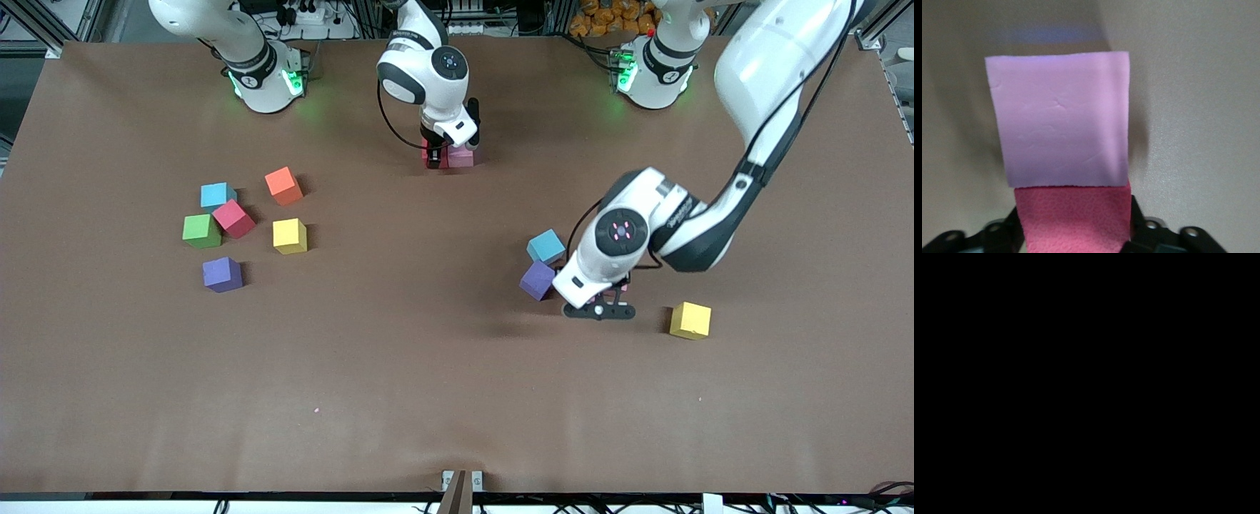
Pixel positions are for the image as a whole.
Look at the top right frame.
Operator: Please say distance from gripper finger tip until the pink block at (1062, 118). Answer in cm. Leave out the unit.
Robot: 9.7
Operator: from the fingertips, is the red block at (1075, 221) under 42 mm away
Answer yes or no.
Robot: no
